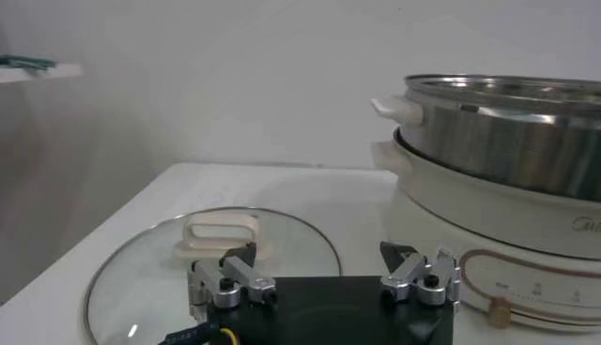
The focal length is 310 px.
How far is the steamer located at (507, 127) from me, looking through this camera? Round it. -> Around 25 centimeters.
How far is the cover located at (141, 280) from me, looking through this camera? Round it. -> Around 35 centimeters.
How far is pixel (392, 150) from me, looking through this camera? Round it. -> Around 37 centimeters.
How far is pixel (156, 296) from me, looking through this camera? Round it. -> Around 33 centimeters.
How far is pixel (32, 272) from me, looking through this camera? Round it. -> Around 89 centimeters.
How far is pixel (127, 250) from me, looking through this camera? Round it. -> Around 40 centimeters.
